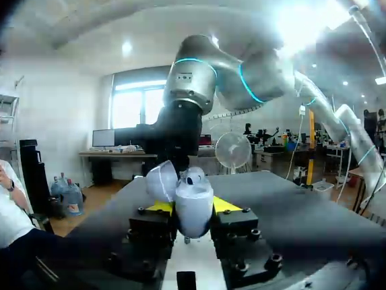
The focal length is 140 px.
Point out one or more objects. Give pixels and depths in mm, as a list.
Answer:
- earbud case (195, 214): 87 mm

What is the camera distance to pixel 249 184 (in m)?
0.511

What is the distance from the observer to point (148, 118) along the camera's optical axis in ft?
9.802

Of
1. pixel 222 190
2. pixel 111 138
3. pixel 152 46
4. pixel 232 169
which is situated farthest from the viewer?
pixel 111 138

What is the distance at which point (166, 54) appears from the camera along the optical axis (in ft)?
7.623

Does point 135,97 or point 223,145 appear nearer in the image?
point 223,145

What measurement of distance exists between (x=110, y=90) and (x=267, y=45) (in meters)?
3.583

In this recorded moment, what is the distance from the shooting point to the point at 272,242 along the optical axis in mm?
183

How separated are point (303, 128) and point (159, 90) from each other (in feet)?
11.571

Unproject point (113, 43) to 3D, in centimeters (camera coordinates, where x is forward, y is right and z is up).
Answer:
(167.5, -136.4, 173.1)

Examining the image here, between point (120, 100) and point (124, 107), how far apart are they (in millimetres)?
234

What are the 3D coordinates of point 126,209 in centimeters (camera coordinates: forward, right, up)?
(33.6, -18.4, -18.0)

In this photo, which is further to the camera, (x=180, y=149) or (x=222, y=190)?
(x=222, y=190)

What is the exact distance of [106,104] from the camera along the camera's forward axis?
282.1cm

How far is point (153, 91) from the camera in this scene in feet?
9.680

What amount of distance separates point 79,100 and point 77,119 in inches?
15.11

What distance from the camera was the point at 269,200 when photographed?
1.146 feet

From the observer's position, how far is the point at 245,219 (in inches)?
2.93
